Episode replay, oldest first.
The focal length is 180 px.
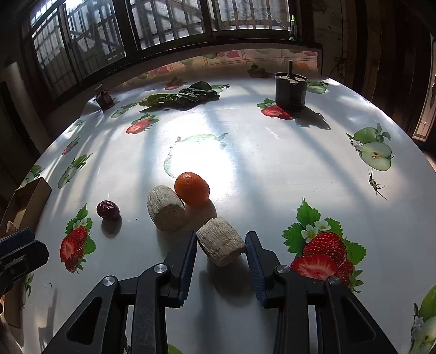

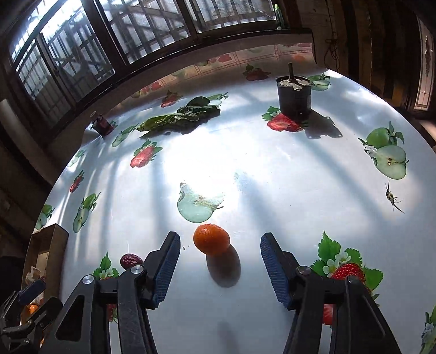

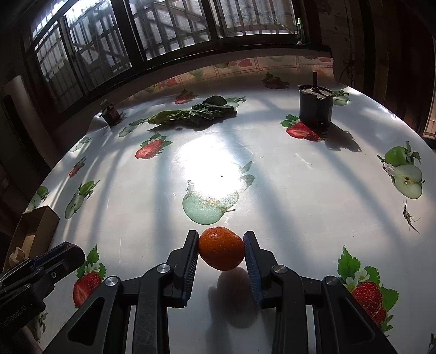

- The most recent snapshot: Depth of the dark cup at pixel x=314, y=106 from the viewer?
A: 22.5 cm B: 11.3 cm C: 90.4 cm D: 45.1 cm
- A: 22.5 cm
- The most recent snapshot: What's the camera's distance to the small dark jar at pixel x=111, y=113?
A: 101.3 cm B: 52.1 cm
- B: 52.1 cm
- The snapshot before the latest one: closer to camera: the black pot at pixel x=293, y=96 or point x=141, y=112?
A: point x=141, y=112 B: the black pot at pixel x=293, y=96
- B: the black pot at pixel x=293, y=96
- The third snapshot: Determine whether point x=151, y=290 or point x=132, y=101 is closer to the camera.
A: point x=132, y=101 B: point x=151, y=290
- B: point x=151, y=290
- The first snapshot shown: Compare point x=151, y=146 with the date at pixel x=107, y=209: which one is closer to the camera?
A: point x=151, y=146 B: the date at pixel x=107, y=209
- B: the date at pixel x=107, y=209
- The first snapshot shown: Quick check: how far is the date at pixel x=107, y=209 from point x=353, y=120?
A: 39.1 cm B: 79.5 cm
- A: 39.1 cm
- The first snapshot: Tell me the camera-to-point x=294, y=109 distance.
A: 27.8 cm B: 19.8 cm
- A: 27.8 cm
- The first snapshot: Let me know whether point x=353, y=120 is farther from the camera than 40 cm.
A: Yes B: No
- B: No
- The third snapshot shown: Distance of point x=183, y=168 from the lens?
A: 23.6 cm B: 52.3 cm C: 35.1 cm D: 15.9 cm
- A: 23.6 cm
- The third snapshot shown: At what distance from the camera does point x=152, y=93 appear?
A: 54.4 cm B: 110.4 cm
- A: 54.4 cm
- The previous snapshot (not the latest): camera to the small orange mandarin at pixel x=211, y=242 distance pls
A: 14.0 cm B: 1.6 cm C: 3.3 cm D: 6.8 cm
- A: 14.0 cm
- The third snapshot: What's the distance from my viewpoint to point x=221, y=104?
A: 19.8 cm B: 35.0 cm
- B: 35.0 cm
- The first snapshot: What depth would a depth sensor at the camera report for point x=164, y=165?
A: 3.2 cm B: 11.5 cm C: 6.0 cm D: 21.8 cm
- D: 21.8 cm
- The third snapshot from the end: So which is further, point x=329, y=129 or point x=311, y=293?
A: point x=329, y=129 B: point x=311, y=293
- A: point x=329, y=129
